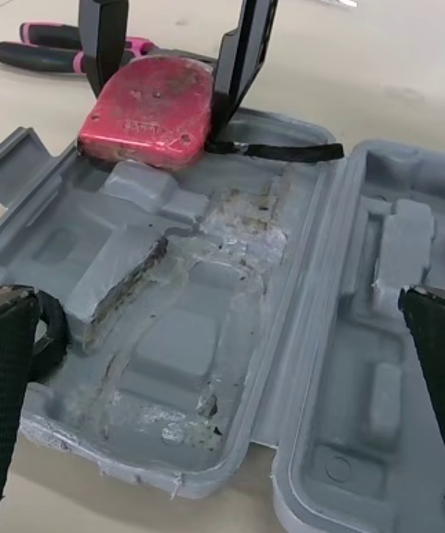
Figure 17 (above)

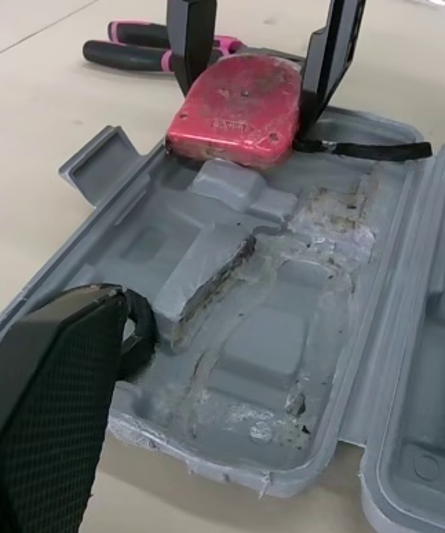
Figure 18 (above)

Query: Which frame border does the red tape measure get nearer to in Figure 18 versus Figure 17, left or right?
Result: Right
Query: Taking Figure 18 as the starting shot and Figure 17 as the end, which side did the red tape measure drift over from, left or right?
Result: Right
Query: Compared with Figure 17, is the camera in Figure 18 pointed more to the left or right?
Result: Left
